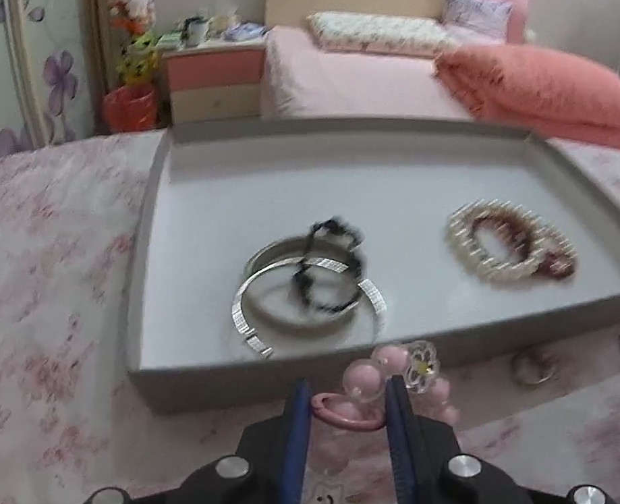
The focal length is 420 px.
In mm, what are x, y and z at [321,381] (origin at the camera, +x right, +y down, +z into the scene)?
(4, 52, 163)

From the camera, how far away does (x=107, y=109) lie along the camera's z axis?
1.674 metres

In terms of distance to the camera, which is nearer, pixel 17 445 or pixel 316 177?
pixel 17 445

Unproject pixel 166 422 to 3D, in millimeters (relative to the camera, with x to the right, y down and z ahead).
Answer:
(-63, 71, 159)

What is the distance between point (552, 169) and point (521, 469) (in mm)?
274

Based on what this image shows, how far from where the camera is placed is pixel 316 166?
1.019 ft

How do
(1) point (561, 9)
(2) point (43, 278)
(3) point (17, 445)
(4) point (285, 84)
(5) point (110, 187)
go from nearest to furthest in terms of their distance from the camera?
(3) point (17, 445), (2) point (43, 278), (5) point (110, 187), (4) point (285, 84), (1) point (561, 9)

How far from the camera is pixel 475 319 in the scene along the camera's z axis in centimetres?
20.6

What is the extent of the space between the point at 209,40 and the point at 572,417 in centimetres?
198.0

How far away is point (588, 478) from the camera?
0.135 m

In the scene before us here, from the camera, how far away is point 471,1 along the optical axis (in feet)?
5.837

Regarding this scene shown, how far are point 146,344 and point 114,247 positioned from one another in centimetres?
8.8

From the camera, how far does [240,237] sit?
24.8cm

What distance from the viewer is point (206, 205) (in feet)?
0.889

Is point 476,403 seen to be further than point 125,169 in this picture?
No

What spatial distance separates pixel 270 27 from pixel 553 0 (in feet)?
5.758

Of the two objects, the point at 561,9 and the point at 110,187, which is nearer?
the point at 110,187

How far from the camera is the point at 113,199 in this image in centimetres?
27.9

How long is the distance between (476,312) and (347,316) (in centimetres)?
7.3

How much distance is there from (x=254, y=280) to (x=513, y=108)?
116.5cm

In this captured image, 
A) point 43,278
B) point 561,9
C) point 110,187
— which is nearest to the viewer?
point 43,278

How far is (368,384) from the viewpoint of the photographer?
0.123 meters

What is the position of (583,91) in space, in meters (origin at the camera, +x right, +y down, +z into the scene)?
(0.854, -0.540, 1.043)
